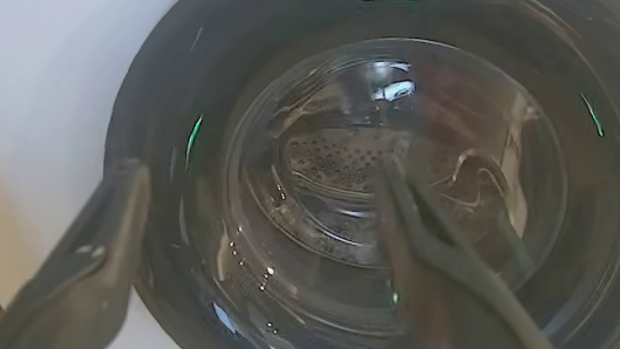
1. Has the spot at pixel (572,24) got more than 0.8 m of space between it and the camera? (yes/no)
No
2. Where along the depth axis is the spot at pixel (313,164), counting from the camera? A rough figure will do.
It's 53 cm away.
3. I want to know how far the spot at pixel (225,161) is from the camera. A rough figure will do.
It's 50 cm away.
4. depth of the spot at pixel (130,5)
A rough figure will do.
Around 44 cm.
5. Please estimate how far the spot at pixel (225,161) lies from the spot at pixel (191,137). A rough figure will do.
Around 4 cm, point to point.
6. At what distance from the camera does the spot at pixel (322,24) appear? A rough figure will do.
Close to 43 cm.
